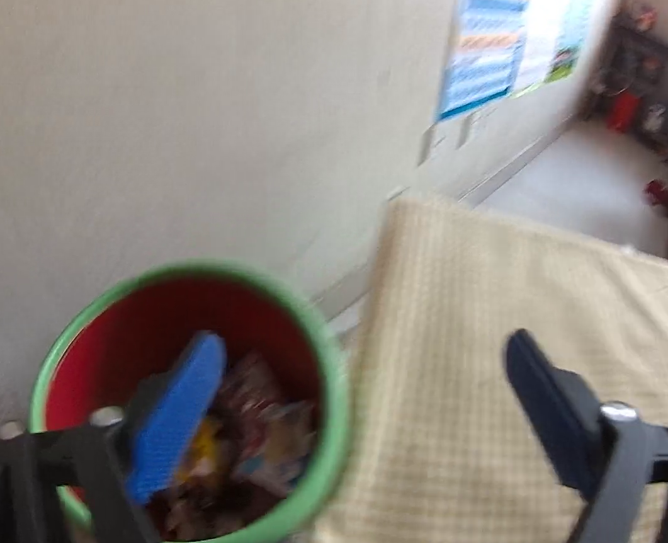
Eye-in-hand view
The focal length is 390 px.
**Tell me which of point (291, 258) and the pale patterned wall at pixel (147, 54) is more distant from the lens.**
point (291, 258)

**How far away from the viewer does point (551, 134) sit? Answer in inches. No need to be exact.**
61

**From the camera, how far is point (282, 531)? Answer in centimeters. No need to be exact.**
20

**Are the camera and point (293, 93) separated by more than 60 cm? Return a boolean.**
False

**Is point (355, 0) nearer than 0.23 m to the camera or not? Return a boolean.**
False

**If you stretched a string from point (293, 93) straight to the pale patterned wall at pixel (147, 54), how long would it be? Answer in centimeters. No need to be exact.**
21

